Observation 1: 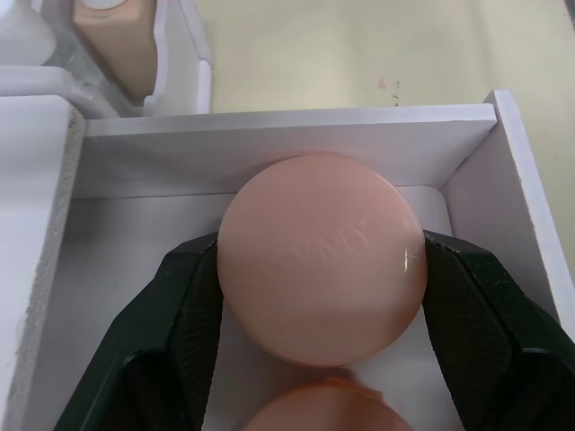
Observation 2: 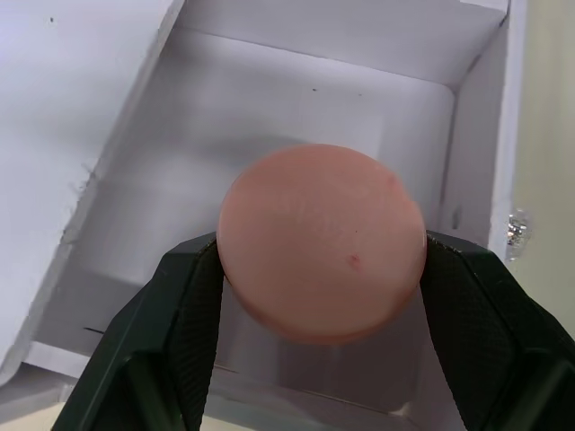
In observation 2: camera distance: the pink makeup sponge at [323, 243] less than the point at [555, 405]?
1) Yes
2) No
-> 2)
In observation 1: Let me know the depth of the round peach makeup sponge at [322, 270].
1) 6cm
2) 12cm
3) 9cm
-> 3)
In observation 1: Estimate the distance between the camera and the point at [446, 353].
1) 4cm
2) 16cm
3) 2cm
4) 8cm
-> 4)
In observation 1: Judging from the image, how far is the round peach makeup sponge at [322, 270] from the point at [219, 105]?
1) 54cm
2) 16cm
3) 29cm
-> 2)
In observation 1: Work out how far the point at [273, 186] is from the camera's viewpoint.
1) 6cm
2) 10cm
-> 2)
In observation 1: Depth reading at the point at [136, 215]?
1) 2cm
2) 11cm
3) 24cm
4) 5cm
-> 2)
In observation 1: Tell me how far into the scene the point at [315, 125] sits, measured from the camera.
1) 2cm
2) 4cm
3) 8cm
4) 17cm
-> 3)
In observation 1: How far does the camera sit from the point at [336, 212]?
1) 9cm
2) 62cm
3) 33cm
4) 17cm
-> 1)
